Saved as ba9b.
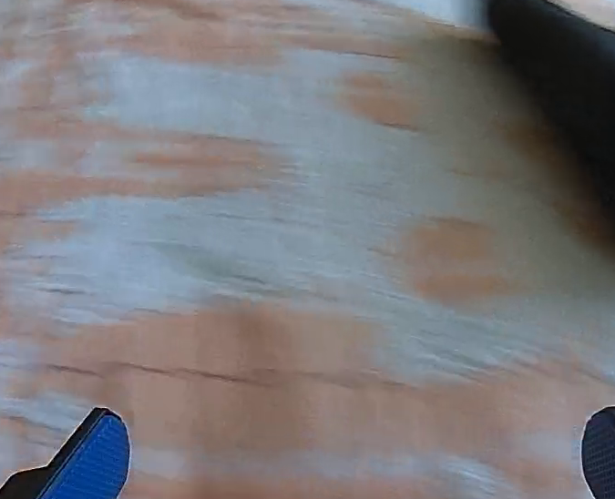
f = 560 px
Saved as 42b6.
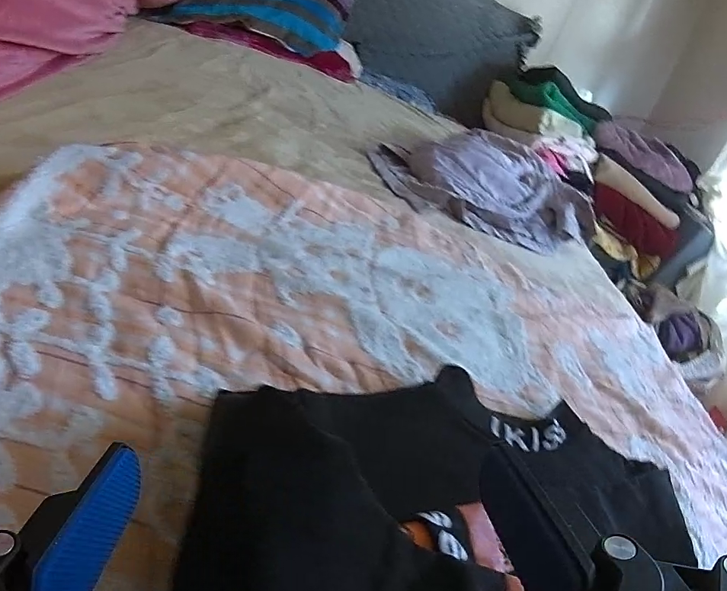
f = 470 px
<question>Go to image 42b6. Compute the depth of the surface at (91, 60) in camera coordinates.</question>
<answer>Somewhere near 0.676 m.</answer>
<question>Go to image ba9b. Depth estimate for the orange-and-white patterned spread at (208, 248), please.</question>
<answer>Its depth is about 0.204 m.</answer>
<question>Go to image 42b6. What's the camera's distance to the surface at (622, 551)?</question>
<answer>0.066 m from the camera.</answer>
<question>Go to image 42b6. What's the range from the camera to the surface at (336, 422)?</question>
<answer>About 0.241 m.</answer>
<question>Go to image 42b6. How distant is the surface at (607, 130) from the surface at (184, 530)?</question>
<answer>2.005 m</answer>
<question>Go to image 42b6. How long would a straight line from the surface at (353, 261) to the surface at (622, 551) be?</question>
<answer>About 0.382 m, straight-line.</answer>
